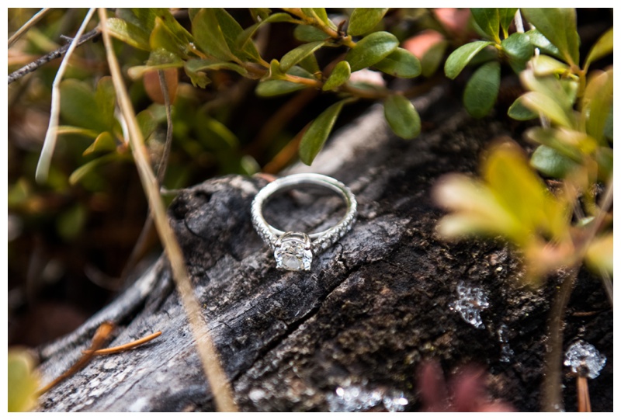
**camera to the diamond prong setting distance pls
Answer in cm.**
14.4 cm

**If you measured the out-of-focus leaf seen at (522,192) with a tape, what would you get along its longest side? Answer in cm.**
1.6 cm

**Of the two, the out-of-focus leaf seen at (522,192) and the engagement ring, which is closest to the camera?**
The out-of-focus leaf

**Quick check: width of the engagement ring? Answer in cm.**
1.9 cm

